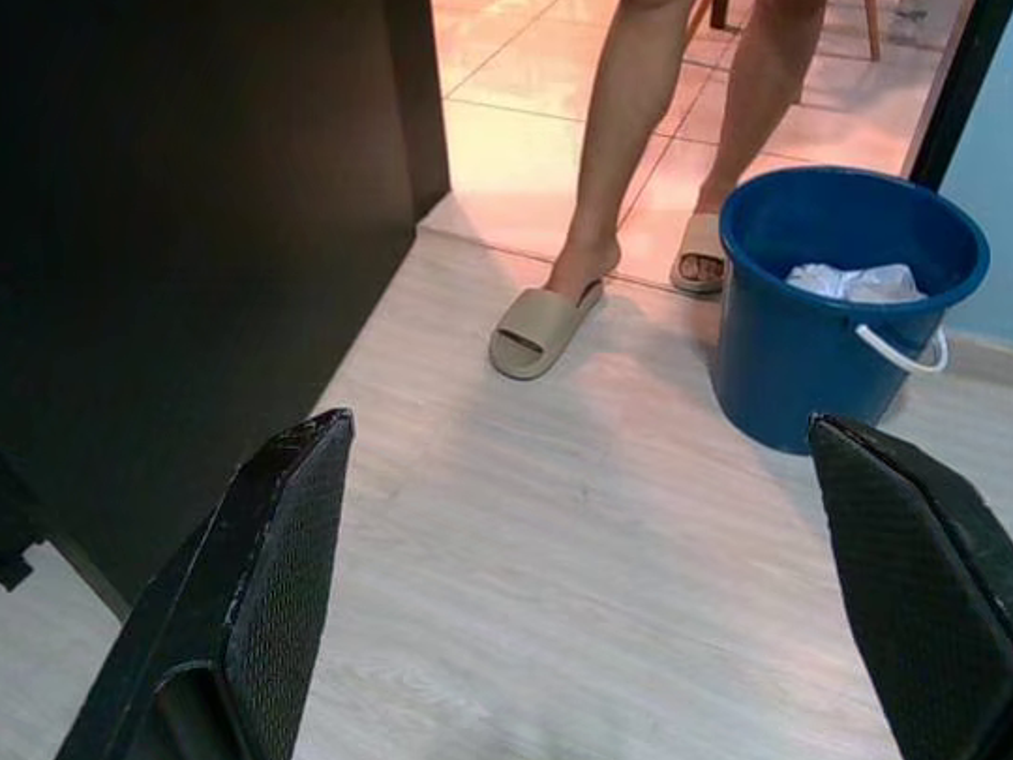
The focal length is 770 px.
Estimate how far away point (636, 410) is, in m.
0.998
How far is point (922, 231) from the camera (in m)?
0.887
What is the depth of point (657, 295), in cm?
115.8
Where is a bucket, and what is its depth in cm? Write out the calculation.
Pixel: (843, 304)
Edge pixels: (723, 304), (942, 321)
Apparent size = √((942 - 723)² + (321 - 304)²) = 220 px
True size ≈ 22.4 cm
Distance from the camera = focal length × true size / apparent size = 770 × 22.4 / 220 = 78.4 cm
